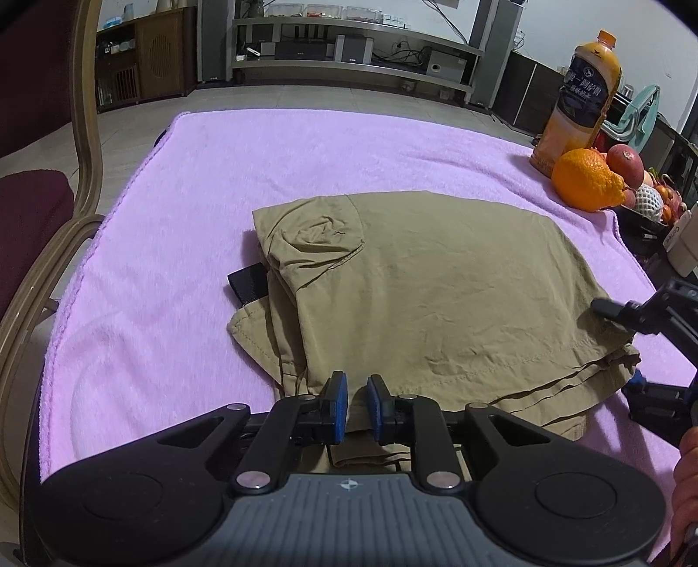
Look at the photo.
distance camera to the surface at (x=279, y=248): 18.7 centimeters
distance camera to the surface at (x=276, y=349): 17.7 centimeters
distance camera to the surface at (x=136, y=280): 19.7 centimeters
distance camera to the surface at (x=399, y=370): 16.2 centimeters
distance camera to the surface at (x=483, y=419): 8.4 centimeters
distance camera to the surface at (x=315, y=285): 18.4 centimeters
